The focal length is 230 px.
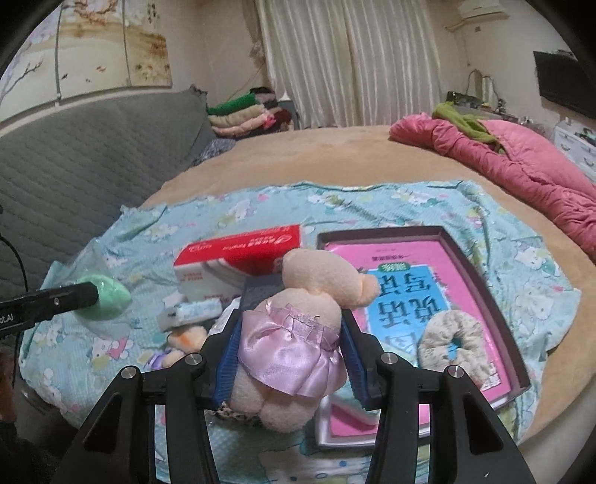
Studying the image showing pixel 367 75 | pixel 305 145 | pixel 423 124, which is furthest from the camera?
pixel 367 75

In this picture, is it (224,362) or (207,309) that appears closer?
(224,362)

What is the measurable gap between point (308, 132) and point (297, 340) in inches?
63.81

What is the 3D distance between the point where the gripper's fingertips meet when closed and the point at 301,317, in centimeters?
3.1

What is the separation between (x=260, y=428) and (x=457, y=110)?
3.379m

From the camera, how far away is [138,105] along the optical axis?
32.44 inches

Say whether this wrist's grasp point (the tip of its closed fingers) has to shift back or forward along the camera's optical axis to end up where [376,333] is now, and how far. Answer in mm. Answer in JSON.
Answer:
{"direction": "forward", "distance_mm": 110}

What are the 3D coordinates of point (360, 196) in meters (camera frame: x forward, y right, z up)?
(0.532, 0.161, 0.142)

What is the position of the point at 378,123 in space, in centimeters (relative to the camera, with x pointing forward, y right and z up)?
(240.1, 105.5, 165.1)

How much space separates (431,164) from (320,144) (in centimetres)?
57.5

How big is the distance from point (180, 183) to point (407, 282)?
3.102 feet

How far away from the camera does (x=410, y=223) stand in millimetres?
414

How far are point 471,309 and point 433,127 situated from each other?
2.986 feet

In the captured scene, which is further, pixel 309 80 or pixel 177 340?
pixel 309 80

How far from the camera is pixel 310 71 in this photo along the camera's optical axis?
204.0cm

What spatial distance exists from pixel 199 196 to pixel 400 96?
2842mm

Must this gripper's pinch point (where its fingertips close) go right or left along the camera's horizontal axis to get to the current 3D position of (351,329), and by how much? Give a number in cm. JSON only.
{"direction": "right", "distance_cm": 2.5}

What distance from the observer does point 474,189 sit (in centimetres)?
44.1

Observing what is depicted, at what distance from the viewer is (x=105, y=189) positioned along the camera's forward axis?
25.10 inches

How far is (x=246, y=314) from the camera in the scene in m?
0.106

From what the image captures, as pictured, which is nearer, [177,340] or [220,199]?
[177,340]

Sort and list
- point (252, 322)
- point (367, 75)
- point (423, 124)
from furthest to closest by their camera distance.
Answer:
point (367, 75)
point (423, 124)
point (252, 322)

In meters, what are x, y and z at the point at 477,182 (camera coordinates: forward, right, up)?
(0.538, 0.590, 0.233)

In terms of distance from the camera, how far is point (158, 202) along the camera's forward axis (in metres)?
0.736

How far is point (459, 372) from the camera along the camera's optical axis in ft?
0.198

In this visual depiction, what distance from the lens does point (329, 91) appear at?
2186 mm

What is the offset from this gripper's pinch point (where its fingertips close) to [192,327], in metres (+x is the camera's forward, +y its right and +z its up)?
(0.108, -0.118, -0.047)
